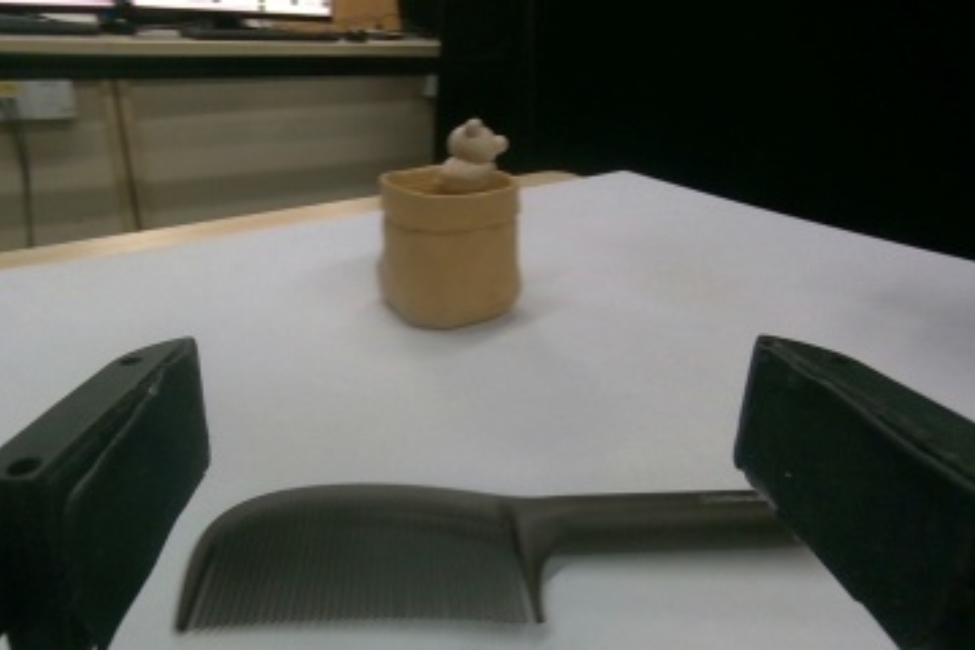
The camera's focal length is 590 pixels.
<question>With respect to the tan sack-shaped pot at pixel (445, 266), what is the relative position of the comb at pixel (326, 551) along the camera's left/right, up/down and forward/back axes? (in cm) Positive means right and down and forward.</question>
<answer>-4.6, +10.5, -12.0</answer>
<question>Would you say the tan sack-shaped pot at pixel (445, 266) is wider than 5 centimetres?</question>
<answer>yes</answer>
